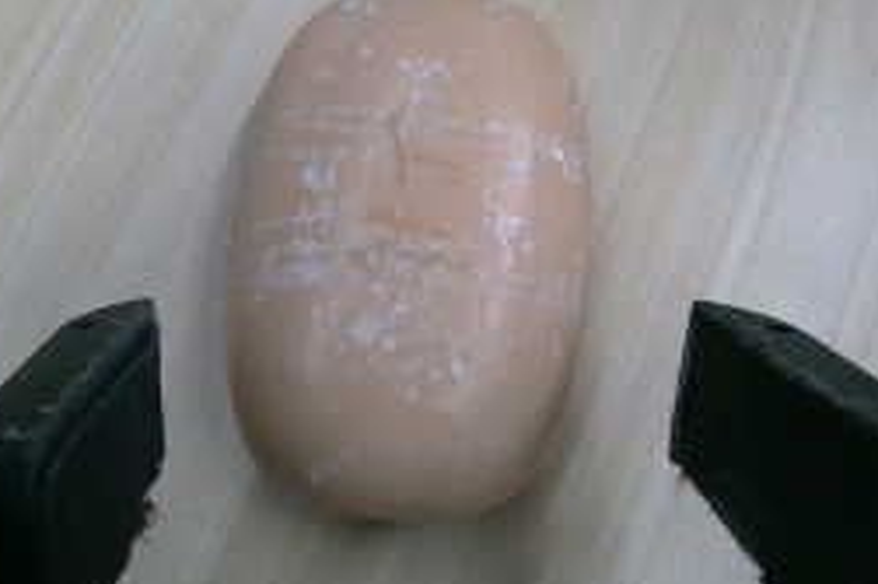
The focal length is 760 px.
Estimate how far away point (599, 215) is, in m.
0.14
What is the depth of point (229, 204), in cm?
14.5
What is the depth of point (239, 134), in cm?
14.8
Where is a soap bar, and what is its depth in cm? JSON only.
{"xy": [411, 208], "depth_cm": 11.6}
